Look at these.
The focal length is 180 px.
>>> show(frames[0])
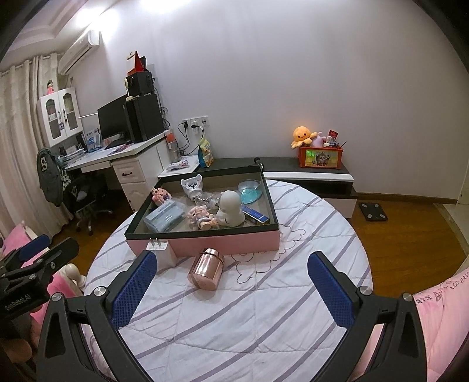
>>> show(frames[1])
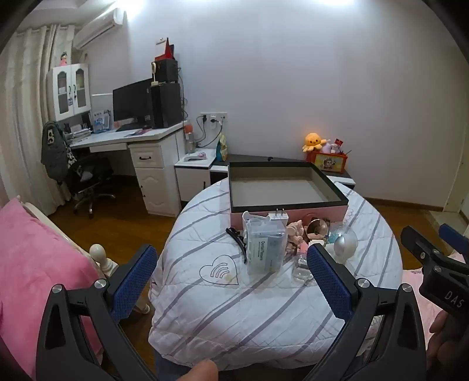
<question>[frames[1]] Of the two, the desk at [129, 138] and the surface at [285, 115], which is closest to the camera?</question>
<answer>the desk at [129, 138]</answer>
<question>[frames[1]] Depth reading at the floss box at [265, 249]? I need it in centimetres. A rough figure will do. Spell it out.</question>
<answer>twenty-six centimetres</answer>
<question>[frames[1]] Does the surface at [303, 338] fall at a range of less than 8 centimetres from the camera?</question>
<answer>nope</answer>
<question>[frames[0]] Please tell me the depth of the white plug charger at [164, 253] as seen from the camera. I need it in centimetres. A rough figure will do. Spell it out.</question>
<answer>twenty-seven centimetres</answer>
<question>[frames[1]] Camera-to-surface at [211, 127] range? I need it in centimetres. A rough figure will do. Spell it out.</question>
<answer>one hundred fifty-five centimetres</answer>
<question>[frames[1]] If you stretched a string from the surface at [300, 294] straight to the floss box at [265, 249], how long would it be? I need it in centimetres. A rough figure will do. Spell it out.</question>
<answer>ten centimetres</answer>
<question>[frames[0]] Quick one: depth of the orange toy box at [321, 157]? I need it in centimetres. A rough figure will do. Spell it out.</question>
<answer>one hundred fifteen centimetres</answer>
